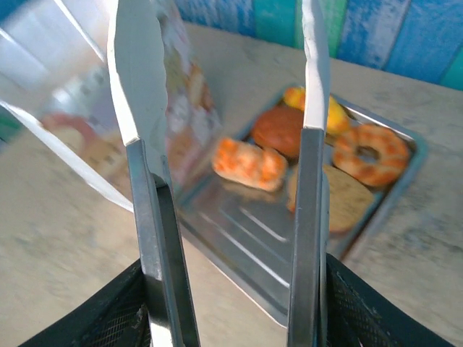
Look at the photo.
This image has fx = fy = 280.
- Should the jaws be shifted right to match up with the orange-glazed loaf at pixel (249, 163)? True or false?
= true
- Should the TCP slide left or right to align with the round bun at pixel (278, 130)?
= right
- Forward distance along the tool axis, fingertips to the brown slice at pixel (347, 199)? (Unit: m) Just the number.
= 0.260
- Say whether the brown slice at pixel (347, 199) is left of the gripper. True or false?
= false
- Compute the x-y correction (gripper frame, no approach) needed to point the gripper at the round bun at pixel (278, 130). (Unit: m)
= 0.067 to the right, then 0.074 down
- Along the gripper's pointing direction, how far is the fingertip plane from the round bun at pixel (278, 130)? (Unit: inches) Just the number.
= 13.8
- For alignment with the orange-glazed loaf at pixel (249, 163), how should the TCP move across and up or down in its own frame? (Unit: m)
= 0.021 to the right, then 0.108 down
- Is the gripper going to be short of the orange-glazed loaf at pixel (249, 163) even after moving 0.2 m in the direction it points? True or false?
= true
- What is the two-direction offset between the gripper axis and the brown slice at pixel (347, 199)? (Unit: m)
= 0.155 to the right, then 0.141 down
